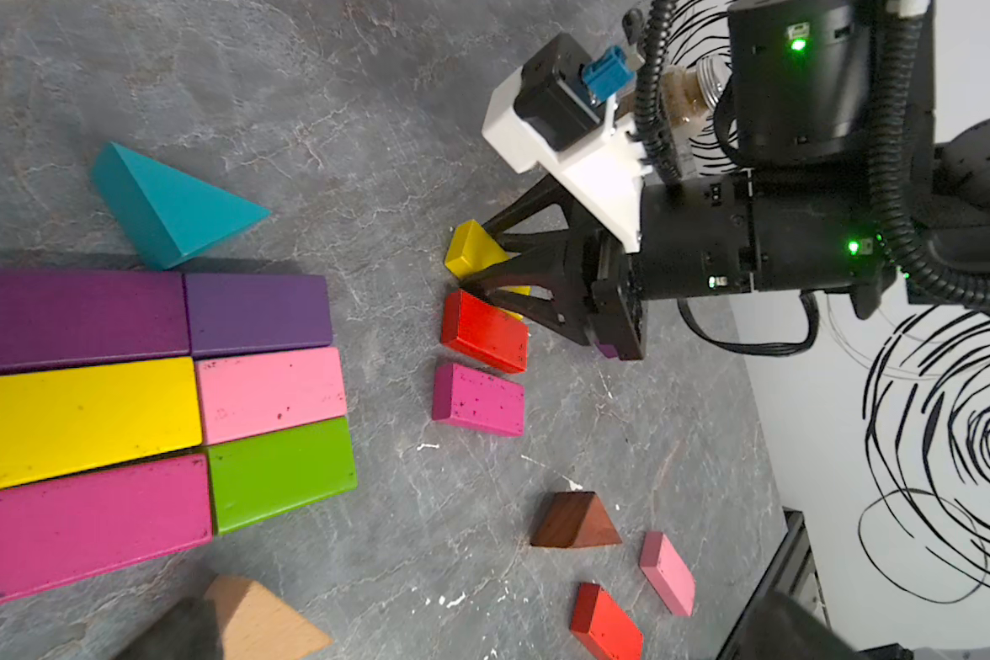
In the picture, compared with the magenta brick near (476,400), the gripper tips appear lower.
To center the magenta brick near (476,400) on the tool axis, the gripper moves 1 mm left and 98 mm down.
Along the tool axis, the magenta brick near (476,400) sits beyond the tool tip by 190 mm.
